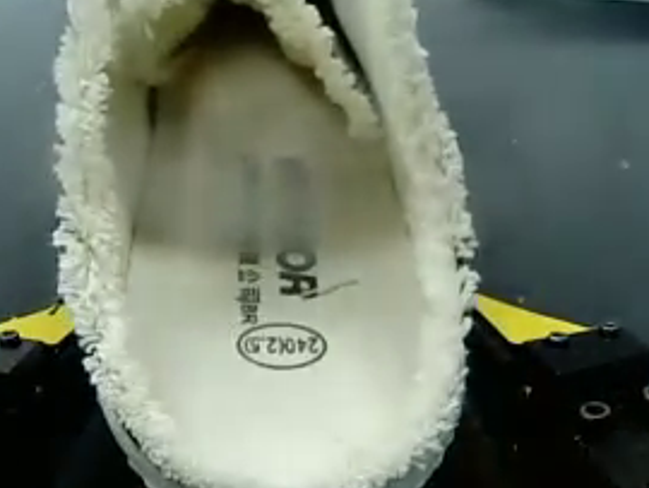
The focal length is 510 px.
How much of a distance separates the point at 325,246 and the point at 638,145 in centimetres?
16.8

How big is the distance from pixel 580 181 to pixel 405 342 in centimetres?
12.6

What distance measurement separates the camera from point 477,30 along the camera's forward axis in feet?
0.887

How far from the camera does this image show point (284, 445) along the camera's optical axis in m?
0.076

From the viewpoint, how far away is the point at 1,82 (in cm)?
20.7

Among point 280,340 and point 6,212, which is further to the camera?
point 6,212

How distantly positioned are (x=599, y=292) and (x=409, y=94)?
9.7cm

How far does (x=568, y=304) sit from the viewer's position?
141 millimetres

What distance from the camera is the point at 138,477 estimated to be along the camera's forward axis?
4.00 inches

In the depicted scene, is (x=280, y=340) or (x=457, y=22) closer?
(x=280, y=340)

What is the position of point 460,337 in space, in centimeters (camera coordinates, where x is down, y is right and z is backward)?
(1.6, 2.3, -8.2)

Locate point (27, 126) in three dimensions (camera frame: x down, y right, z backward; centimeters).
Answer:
(-4.4, -12.5, -18.3)

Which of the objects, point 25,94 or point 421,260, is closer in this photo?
point 421,260

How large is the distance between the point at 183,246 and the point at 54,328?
0.038 meters

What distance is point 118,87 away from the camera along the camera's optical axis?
0.104 meters

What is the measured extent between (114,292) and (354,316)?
0.048m

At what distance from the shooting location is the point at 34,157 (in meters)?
0.170

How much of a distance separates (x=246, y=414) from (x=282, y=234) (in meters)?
0.051

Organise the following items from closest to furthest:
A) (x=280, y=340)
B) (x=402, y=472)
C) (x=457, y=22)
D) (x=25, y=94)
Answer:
(x=402, y=472) < (x=280, y=340) < (x=25, y=94) < (x=457, y=22)

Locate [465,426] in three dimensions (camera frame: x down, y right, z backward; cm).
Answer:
(4.6, 3.4, -11.6)

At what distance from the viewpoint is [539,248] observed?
0.514ft

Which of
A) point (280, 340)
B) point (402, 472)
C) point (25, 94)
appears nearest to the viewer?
point (402, 472)

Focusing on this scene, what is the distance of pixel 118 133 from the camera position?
0.104 meters
